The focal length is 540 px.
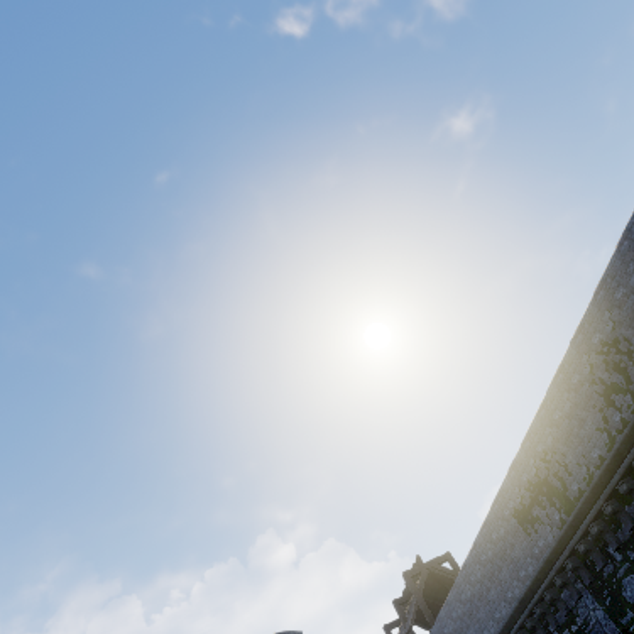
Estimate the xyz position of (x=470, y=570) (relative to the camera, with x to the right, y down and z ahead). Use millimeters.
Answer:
(6229, 10013, 21961)

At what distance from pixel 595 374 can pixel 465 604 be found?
13215 mm

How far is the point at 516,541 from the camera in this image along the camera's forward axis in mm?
19006

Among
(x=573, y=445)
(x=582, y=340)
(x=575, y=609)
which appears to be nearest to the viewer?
(x=582, y=340)

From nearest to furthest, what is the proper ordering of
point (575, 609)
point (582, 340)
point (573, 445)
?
1. point (582, 340)
2. point (573, 445)
3. point (575, 609)

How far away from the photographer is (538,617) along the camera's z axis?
64.0ft

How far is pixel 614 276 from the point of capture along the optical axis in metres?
13.4

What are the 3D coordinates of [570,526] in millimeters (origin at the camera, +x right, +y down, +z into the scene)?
(7770, 6299, 16497)

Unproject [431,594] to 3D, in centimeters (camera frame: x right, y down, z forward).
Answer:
(661, 1546, 3118)

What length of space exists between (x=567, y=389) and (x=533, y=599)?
326 inches

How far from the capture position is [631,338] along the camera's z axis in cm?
1331

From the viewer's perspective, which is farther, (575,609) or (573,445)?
(575,609)

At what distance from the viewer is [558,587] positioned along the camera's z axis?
18226 mm

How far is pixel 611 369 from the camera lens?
14039mm

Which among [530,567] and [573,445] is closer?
[573,445]

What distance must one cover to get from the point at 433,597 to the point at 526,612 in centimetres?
1313

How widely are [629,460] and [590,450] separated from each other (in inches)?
45.5

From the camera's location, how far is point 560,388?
15.8m

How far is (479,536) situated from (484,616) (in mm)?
3423

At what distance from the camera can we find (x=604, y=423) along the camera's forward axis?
47.9 feet

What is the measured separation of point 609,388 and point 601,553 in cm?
561

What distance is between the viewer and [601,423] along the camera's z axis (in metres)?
14.7
